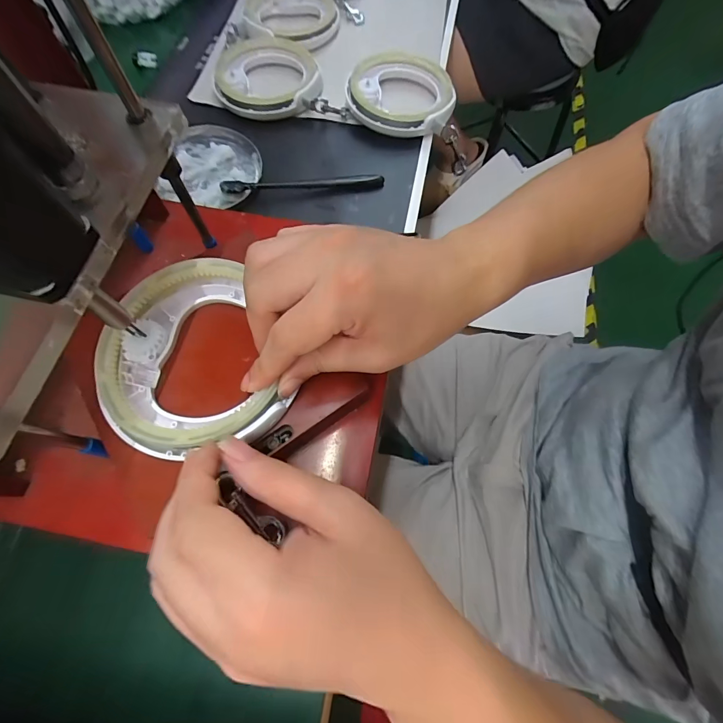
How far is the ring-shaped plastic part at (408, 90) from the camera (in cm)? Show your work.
Edges: (345, 97), (456, 97)
True size: about 13.7 cm
Apparent size = 456 - 345 = 111 px
Focal length: about 360 px
Depth = focal length * true size / apparent size = 360 * 13.7 / 111 = 44.4 cm
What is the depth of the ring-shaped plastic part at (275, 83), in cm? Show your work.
Edges: (214, 78), (322, 78)
True size: about 13.6 cm
Apparent size = 322 - 214 = 108 px
Depth = focal length * true size / apparent size = 360 * 13.6 / 108 = 45.3 cm
